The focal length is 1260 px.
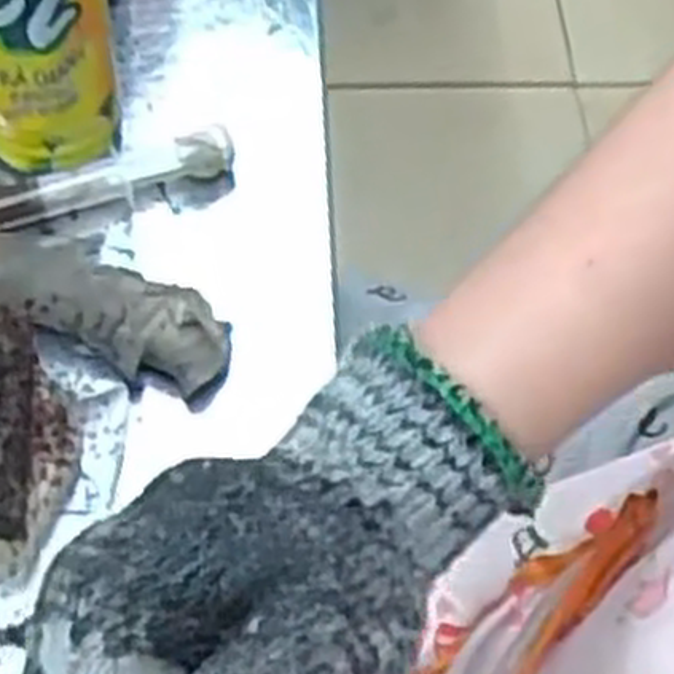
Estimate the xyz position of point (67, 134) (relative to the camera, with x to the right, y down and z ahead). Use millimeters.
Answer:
(-115, -86, 526)

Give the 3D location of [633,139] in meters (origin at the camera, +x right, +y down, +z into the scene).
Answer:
(0.078, -0.052, 0.333)

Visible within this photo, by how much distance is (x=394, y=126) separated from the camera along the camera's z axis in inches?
60.70

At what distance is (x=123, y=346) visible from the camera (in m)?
0.489

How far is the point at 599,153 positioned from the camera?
0.338 metres

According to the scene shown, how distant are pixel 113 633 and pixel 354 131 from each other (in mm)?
1303

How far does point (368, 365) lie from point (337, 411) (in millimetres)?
16

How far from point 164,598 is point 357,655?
0.042 m

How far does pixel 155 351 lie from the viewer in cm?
49.0

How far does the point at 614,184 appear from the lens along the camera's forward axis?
1.073ft

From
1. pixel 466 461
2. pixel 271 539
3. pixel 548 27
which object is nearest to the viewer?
pixel 271 539

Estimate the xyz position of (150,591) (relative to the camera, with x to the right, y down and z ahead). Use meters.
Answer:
(-0.040, 0.054, 0.270)

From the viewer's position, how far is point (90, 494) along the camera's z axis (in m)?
0.464

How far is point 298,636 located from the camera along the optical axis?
26.2cm

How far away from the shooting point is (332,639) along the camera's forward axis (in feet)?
0.870

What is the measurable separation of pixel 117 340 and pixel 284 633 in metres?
0.247

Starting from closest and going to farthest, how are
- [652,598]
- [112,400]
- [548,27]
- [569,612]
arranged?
1. [652,598]
2. [569,612]
3. [112,400]
4. [548,27]

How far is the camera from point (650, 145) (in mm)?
329

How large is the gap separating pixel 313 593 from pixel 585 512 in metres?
0.193

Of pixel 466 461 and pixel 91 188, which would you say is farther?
pixel 91 188

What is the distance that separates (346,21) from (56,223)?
1.113m

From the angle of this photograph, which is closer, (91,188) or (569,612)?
(569,612)

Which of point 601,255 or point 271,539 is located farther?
point 601,255
